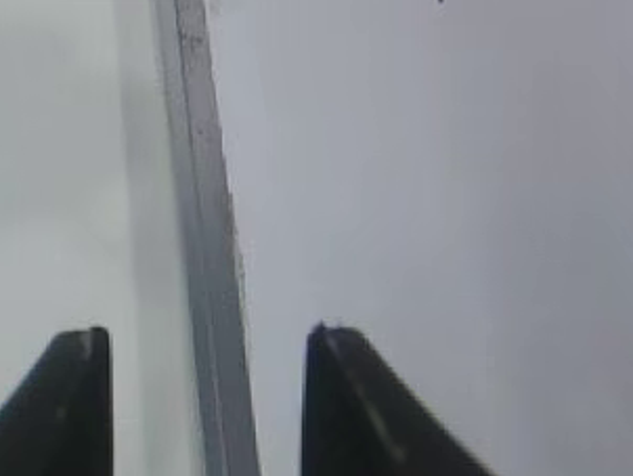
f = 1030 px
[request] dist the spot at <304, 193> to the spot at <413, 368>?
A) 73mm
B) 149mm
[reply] A)
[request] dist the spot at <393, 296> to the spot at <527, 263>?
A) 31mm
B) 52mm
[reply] B)
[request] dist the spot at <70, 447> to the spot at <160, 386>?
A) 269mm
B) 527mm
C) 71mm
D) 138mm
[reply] A)
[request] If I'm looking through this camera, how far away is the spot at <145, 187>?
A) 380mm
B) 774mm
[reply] A)
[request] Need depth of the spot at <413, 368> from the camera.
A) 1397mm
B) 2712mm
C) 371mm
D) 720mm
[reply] C)
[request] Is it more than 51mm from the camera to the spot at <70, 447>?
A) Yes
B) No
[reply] A)
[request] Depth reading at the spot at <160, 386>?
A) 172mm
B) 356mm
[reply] B)
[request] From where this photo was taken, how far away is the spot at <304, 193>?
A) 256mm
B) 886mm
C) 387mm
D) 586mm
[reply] C)
